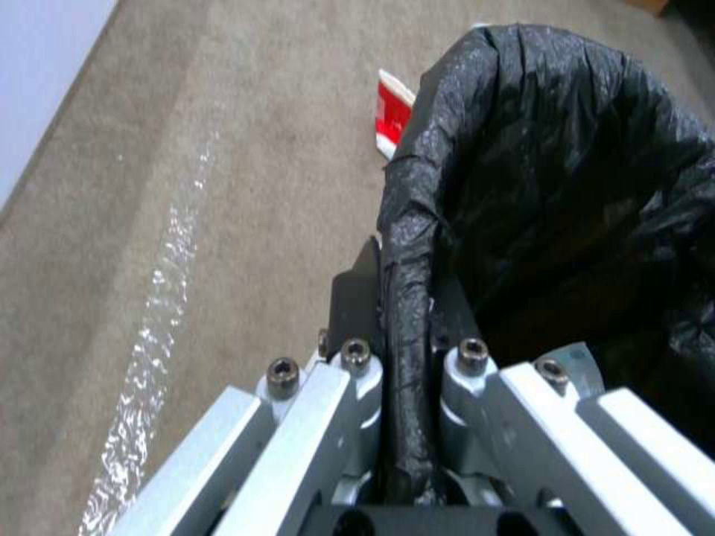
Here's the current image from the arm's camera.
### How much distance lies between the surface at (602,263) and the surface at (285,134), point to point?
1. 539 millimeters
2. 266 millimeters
1. 539 millimeters

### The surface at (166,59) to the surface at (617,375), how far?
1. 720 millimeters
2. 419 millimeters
1. 720 millimeters

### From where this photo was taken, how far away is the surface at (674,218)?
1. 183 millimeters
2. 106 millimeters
1. 183 millimeters

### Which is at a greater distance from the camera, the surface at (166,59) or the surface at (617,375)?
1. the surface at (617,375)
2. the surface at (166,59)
2. the surface at (166,59)

